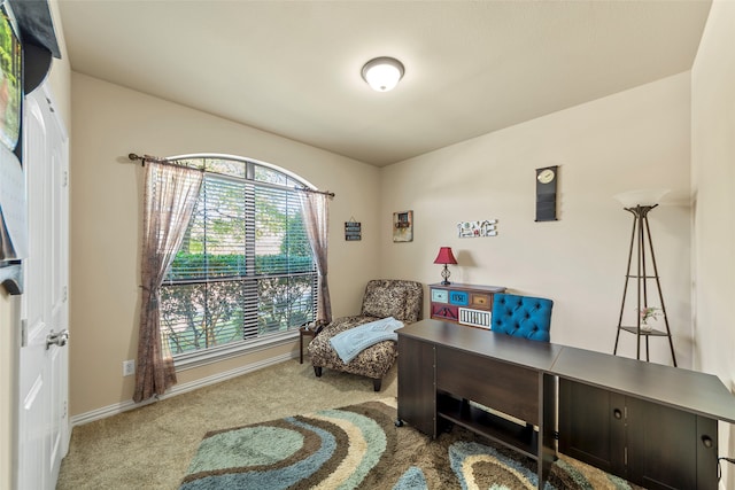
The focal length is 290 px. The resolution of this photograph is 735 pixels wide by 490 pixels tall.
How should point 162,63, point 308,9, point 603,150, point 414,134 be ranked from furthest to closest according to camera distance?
point 414,134
point 603,150
point 162,63
point 308,9

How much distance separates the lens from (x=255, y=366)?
10.8 feet

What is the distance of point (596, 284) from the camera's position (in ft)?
8.91

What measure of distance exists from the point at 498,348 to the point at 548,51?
83.3 inches

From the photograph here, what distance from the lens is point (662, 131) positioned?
2.43 meters

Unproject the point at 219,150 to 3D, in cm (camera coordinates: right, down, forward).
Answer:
(-155, -99, 302)

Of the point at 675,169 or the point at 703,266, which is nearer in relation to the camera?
the point at 703,266

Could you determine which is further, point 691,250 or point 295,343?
point 295,343

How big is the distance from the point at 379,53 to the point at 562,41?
1252 mm

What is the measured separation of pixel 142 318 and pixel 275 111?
2.28 meters

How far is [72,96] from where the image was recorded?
7.45 ft

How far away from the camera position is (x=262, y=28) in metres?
1.84

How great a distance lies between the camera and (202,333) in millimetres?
2949

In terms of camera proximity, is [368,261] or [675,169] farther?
[368,261]

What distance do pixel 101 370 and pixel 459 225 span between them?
390 centimetres

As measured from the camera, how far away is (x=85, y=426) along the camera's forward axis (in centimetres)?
224

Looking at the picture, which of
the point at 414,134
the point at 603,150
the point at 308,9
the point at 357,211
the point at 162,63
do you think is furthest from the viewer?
the point at 357,211

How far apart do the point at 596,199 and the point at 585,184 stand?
0.18 m

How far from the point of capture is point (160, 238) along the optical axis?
2.61 meters

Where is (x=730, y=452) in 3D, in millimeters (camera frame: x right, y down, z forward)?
(1817, 1039, 1436)

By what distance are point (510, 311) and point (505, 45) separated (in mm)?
1977

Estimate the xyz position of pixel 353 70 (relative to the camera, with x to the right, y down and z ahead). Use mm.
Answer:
(-112, -1363, 2242)

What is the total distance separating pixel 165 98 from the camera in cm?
266
